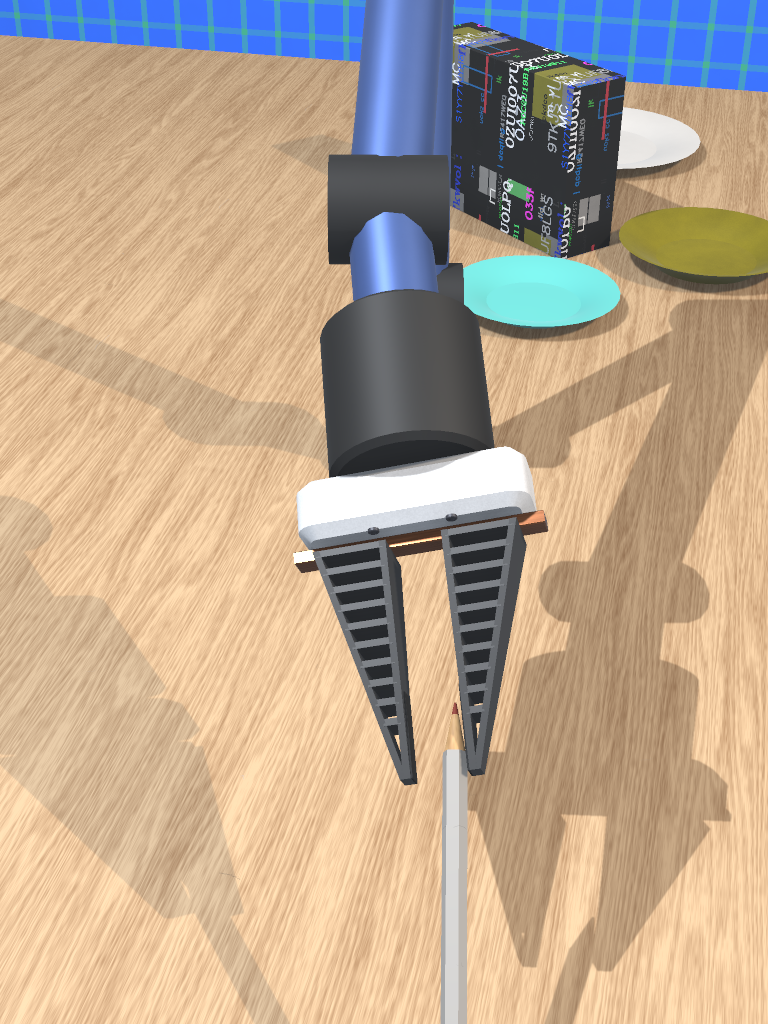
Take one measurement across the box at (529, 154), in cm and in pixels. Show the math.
True size ≈ 16.9 cm
Edge pixels: (521, 240), (540, 46)
Size in the image = √((540 − 521)² + (240 − 46)²) = 195 px
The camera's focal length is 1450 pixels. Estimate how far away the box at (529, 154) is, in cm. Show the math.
Depth = focal length × true size ÷ size in the image = 1450 × 16.9 ÷ 195 = 125.7 cm
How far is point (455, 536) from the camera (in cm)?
61.0
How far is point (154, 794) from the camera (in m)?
0.72
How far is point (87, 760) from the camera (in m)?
0.74
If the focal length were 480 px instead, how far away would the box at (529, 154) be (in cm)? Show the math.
Depth = focal length × true size ÷ size in the image = 480 × 16.9 ÷ 195 = 41.6 cm
